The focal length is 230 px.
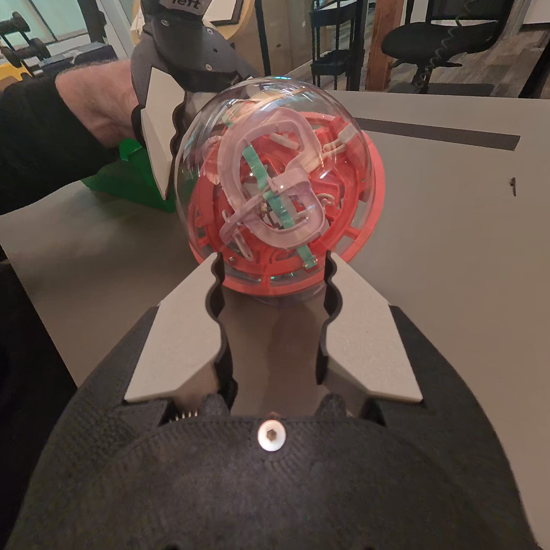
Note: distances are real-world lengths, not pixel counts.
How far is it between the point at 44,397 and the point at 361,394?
0.301 meters

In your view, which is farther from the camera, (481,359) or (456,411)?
(481,359)

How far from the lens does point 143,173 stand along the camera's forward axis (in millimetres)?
316

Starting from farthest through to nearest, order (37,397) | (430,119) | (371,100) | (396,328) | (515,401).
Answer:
(371,100)
(430,119)
(37,397)
(515,401)
(396,328)

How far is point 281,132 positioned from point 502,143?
0.406 metres

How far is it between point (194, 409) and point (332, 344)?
0.151 feet

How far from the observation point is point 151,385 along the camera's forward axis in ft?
0.205

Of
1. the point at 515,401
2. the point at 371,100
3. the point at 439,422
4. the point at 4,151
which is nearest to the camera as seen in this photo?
the point at 439,422

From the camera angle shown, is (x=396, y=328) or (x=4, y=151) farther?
(x=4, y=151)

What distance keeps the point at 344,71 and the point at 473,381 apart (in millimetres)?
2246

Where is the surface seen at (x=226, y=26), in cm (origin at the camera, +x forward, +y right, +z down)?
(37.5, -7.8, -39.9)

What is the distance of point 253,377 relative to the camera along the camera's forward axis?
0.201 m

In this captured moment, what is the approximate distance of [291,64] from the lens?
318.4 centimetres

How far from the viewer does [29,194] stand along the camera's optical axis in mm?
300

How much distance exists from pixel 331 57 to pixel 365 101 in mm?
1833

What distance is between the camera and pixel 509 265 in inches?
8.82

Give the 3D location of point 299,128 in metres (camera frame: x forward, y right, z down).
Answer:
(0.133, 0.014, -0.083)

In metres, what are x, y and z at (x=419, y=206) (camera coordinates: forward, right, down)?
(0.293, 0.181, -0.086)

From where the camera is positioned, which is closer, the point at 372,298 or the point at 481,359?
the point at 372,298

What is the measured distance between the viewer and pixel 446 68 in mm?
2403

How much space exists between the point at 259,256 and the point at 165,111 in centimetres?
13.4

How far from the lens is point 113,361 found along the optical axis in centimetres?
6.9

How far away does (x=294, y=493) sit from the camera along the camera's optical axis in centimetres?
4.2
